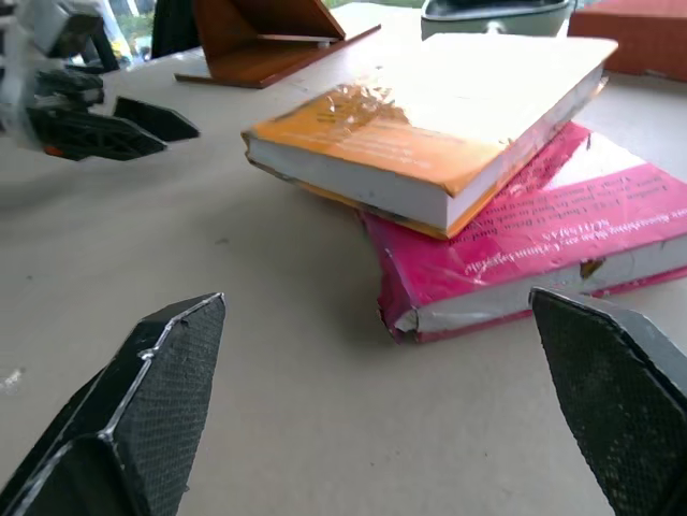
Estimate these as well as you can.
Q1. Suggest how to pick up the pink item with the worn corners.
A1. Clear the top first, then grip gently

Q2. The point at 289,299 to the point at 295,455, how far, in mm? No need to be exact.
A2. approx. 81 mm

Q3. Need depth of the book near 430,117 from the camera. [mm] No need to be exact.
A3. approx. 243 mm

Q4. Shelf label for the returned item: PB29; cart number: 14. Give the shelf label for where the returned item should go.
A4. The returned item should go to shelf PB29.

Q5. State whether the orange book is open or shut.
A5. Shut

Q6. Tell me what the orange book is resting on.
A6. The orange book is resting on a pink book.

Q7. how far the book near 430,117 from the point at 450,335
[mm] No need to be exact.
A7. approx. 128 mm

